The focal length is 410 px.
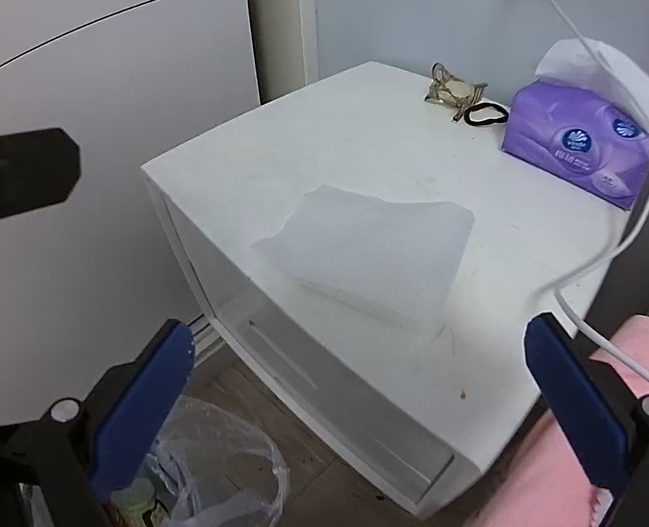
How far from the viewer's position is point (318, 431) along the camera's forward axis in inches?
17.68

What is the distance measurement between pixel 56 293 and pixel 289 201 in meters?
0.425

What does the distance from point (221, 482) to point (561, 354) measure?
450mm

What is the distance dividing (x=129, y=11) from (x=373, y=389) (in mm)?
480

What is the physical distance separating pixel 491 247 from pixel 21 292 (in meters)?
0.578

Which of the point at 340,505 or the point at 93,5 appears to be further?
the point at 340,505

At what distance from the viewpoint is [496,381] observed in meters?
0.202

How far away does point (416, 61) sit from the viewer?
1.544 feet

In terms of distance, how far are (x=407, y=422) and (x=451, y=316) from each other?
68 millimetres

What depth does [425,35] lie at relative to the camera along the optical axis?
1.432 ft

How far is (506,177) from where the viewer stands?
31.8cm

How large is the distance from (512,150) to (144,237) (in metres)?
0.517

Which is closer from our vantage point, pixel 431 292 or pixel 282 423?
pixel 431 292

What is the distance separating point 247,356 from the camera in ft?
1.704

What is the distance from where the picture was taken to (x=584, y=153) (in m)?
0.277

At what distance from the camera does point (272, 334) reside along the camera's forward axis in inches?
13.30

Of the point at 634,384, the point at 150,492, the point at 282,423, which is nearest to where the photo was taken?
the point at 634,384

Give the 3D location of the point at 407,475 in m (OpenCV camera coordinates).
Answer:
(0.068, 0.190, 0.323)

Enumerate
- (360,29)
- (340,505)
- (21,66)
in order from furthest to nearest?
(340,505) > (360,29) > (21,66)

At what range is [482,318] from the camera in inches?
9.03

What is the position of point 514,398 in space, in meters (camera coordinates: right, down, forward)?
(0.098, 0.074, 0.193)

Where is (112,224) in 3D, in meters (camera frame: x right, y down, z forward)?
(-0.305, -0.048, 0.532)

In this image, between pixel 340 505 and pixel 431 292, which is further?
pixel 340 505
